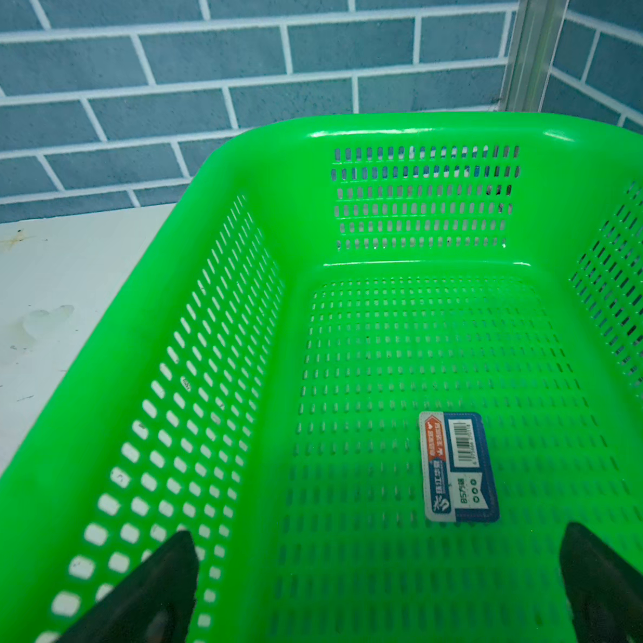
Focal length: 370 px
Question: How much approach distance remains between the fingertips and the label located at <455, 457>?
(A) 8.1 centimetres (B) 16.6 centimetres
Answer: (A) 8.1 centimetres

Question: Measure the sideways offset of the label located at <455, 457> from the jaws.
(A) left 4.6 centimetres (B) right 4.6 centimetres
Answer: (B) right 4.6 centimetres

